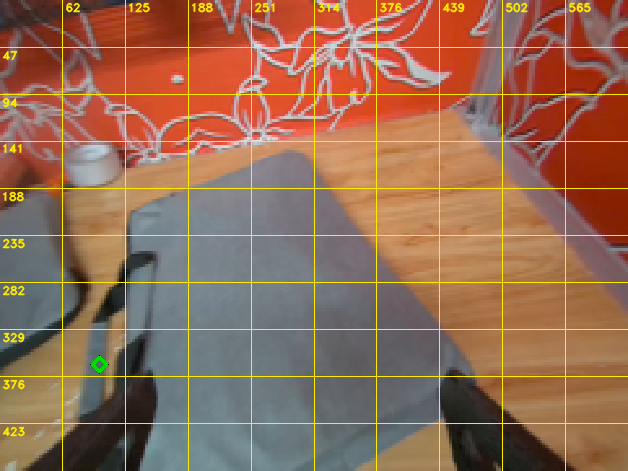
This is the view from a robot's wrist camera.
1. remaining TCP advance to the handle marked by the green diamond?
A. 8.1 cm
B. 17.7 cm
B.
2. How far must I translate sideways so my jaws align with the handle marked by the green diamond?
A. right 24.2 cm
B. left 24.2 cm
B.
